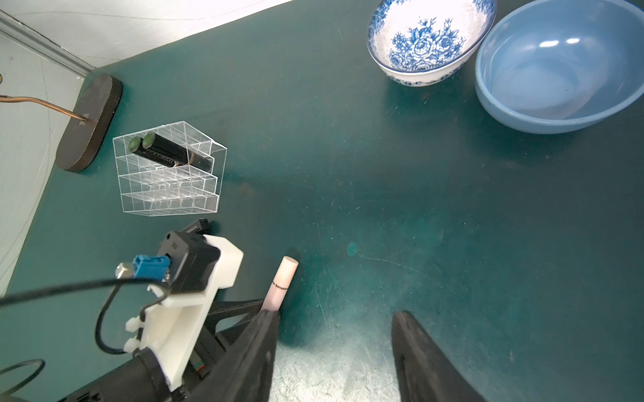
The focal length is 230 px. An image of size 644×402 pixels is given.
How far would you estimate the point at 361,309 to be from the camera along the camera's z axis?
0.233m

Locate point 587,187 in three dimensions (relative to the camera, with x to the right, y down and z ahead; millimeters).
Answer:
(226, -6, 196)

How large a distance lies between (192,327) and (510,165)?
300 mm

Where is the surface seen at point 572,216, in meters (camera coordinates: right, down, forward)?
(0.211, 0.017, 0.195)

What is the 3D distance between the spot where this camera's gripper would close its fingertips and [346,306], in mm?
156

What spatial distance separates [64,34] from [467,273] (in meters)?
0.899

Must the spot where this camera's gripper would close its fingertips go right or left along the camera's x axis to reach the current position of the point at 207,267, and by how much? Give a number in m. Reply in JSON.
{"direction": "left", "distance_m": 0.085}

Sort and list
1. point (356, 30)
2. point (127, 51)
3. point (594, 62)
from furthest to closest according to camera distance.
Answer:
point (127, 51), point (356, 30), point (594, 62)

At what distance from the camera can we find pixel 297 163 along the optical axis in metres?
0.305

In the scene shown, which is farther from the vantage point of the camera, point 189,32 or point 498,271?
point 189,32

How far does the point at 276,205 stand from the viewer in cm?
29.9

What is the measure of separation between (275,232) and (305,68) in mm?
233

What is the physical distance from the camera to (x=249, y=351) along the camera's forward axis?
0.219 ft

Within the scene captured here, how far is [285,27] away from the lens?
382 mm

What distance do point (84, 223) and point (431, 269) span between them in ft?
2.020

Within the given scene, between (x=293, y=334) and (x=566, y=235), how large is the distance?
0.272 meters

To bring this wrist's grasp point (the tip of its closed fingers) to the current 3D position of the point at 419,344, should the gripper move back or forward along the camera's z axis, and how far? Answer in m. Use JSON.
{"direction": "back", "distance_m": 0.018}

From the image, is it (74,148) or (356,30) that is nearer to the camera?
(356,30)

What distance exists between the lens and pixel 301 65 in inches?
13.69

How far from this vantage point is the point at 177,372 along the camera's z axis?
0.151 m

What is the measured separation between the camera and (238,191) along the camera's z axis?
0.328 metres

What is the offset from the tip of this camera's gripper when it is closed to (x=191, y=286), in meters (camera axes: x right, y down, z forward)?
(-0.092, 0.005, 0.054)

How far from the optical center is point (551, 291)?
0.187m

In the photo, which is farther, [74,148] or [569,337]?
[74,148]

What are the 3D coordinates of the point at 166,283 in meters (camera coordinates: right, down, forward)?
(-0.101, 0.051, 0.141)

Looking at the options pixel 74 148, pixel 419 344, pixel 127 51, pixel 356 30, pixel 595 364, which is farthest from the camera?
pixel 127 51
